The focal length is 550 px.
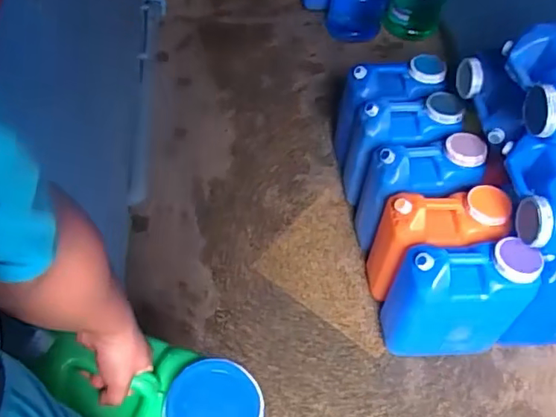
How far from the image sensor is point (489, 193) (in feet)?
5.022

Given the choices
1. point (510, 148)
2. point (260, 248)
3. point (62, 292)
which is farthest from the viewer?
point (260, 248)

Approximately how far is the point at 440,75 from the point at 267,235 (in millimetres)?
798

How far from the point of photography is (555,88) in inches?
50.77

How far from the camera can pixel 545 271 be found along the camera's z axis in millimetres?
1388

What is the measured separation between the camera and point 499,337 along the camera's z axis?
1570mm

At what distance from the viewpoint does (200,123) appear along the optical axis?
2.249 metres

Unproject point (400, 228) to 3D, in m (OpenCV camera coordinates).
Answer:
(0.335, 0.054, 1.512)

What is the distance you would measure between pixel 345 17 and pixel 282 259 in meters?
1.500

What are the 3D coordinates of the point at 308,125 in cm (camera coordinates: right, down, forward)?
(12.6, -33.9, 225.9)

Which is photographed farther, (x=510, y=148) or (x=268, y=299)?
(x=268, y=299)

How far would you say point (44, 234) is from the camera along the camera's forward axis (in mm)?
301

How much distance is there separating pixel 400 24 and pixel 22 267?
2.724 metres

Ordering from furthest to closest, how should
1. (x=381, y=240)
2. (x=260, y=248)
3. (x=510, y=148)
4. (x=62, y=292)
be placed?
1. (x=260, y=248)
2. (x=381, y=240)
3. (x=510, y=148)
4. (x=62, y=292)

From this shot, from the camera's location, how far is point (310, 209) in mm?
2018

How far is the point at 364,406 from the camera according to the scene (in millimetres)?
1554

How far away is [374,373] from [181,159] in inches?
42.38

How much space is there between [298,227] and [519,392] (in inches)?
34.18

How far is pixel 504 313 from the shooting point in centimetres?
144.9

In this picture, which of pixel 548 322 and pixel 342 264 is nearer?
pixel 548 322

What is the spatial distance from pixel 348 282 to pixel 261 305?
306mm

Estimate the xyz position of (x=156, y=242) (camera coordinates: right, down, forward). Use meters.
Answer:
(-0.401, 0.112, 1.834)

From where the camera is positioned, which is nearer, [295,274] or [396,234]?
[396,234]
